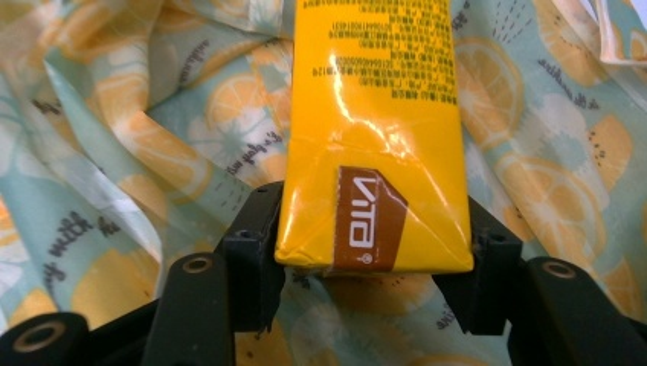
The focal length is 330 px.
Question: By what amount is pixel x=478, y=19 deeper than pixel x=350, y=31?
Answer: About 5.3cm.

Question: If I'm looking through this camera, how far away is pixel x=406, y=148?
Answer: 6.2cm from the camera.

Question: Estimate how far pixel x=481, y=38 lies from pixel x=638, y=176 in the physical scene.
Answer: About 8.0cm.

Question: Range to pixel x=391, y=305?
Answer: It's roughly 11.3cm from the lens.

Question: Depth order question: does pixel x=481, y=38 come after pixel x=395, y=160 going away from the camera?
Answer: yep

Question: What is the distance between the camera and pixel x=638, y=176?
Answer: Roughly 12.7cm.

